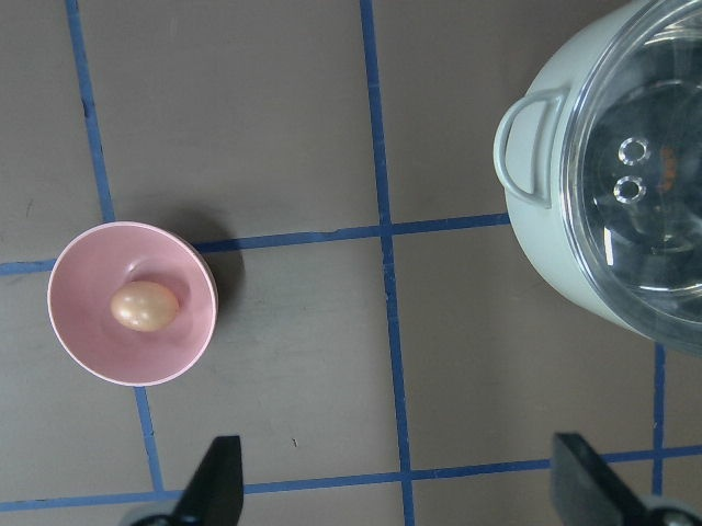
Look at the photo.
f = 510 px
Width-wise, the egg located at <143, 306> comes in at 0.053 m.
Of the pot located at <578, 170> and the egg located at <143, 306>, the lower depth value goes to the pot.
